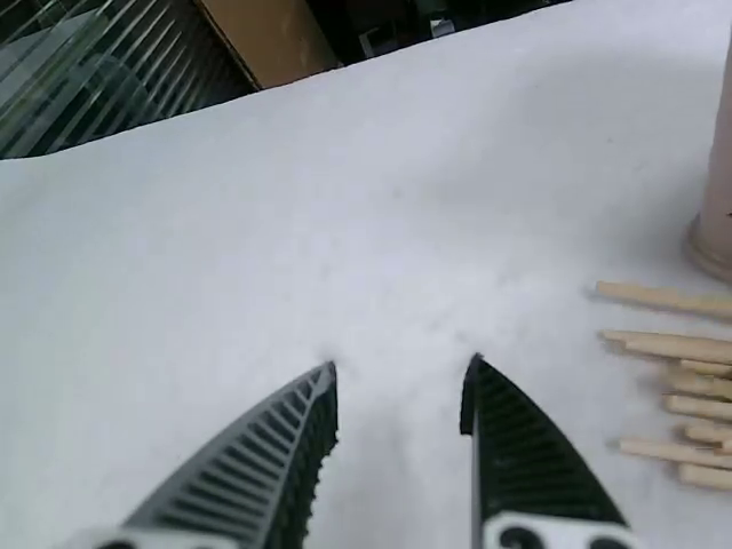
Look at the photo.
Input: What depth would a depth sensor at the camera report for the brown panel at (269, 40) (cm)? Format: JSON
Output: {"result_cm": 95.8}
Input: Camera distance of pixel (203, 127) (cm)? Format: JSON
Output: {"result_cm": 41.9}
Input: Range to pixel (334, 313) (cm)? Format: JSON
Output: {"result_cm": 25.0}
Input: How far off is the brown panel at (269, 40) from pixel (510, 311) (cm)? Format: JSON
Output: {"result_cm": 90.1}
